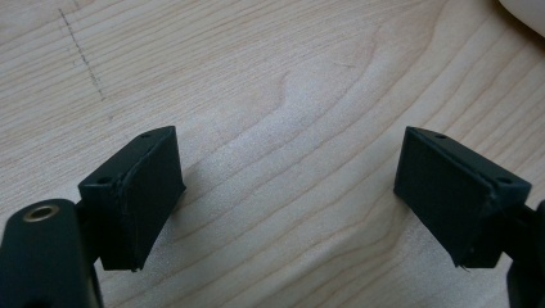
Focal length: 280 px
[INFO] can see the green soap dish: No.
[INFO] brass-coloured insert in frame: Yes.
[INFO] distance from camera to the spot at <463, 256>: 7.1 cm.
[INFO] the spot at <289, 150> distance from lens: 10.9 cm.
